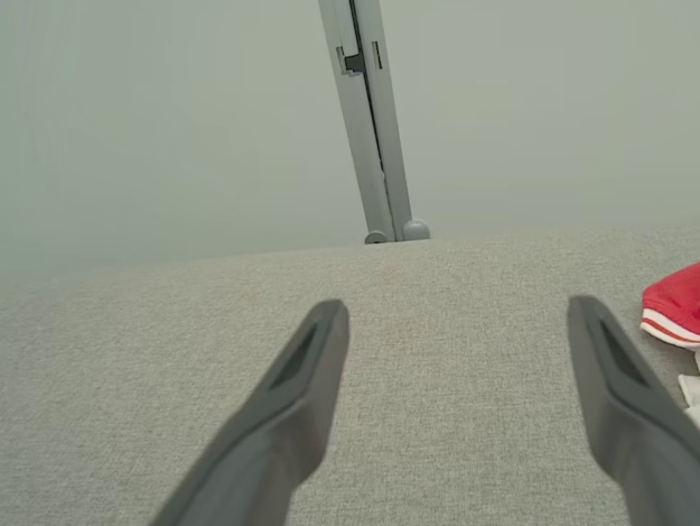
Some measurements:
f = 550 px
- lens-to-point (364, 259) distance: 49.2 centimeters
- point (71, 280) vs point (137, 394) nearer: Point (137, 394)
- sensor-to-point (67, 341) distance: 45.6 centimeters
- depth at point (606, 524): 22.7 centimeters
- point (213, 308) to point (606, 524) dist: 32.5 centimeters
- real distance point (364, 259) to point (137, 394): 20.7 centimeters
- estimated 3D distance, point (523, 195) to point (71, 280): 57.8 centimeters
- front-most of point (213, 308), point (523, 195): Point (213, 308)
